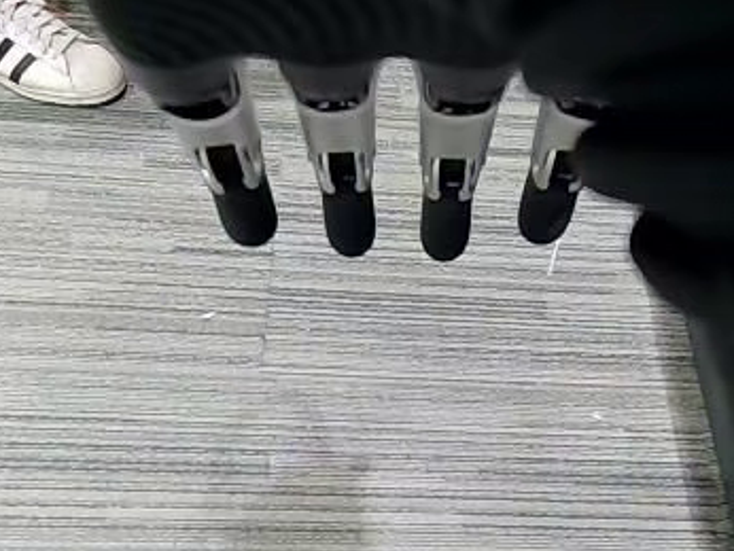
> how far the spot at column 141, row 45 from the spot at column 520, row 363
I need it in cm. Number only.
64.4
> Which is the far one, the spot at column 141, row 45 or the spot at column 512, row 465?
spot at column 512, row 465
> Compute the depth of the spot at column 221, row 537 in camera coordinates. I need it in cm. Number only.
56.9
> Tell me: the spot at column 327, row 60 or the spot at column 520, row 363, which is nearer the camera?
spot at column 327, row 60
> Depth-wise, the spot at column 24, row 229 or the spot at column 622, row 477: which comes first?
spot at column 622, row 477
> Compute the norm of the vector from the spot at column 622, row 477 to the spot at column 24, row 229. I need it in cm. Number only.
66.8
